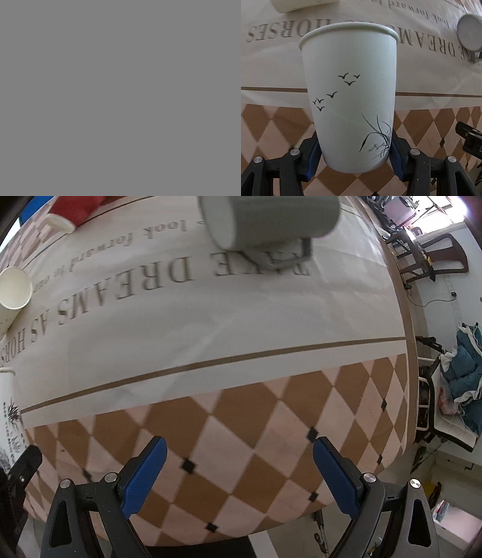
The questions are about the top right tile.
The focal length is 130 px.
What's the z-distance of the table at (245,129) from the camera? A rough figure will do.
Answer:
14 cm
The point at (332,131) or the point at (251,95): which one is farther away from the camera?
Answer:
the point at (251,95)
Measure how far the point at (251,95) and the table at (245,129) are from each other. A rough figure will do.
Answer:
6 cm
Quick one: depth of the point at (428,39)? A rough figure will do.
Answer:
19 cm
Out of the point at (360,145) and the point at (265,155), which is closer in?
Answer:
the point at (360,145)
